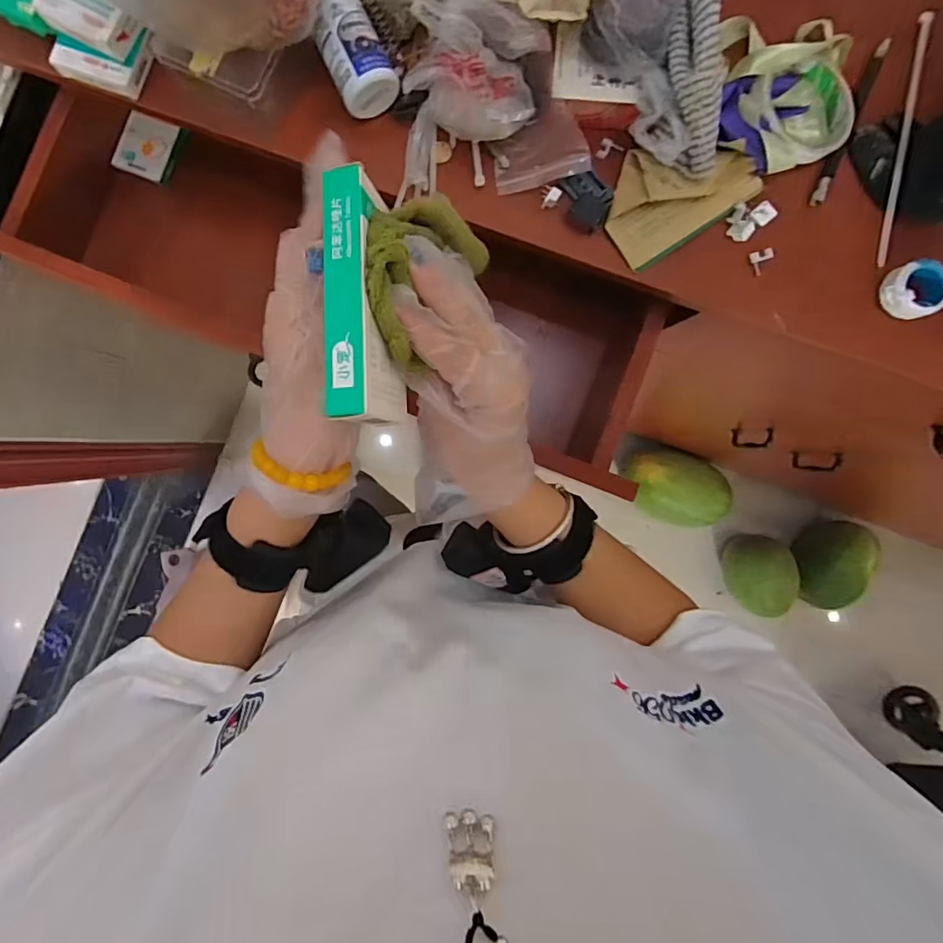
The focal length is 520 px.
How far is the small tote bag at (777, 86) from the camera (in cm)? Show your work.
Opposite edges: (807, 22), (807, 166)
Real size: about 12.2 cm
Size in pixels = 166 - 22 = 144 px
Distance = focal length * real size / size in pixels = 520 * 12.2 / 144 = 44.1 cm
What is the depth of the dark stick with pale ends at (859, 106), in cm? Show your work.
Opposite edges: (886, 38), (813, 206)
Real size: about 16.2 cm
Size in pixels = sqrt((886 - 813)^2 + (206 - 38)^2) = 183 px
Distance = focal length * real size / size in pixels = 520 * 16.2 / 183 = 46.0 cm
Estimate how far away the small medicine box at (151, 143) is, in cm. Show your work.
Opposite edges: (158, 118), (137, 177)
Real size: about 7.5 cm
Size in pixels = sqrt((158 - 137)^2 + (177 - 118)^2) = 63 px
Distance = focal length * real size / size in pixels = 520 * 7.5 / 63 = 61.9 cm
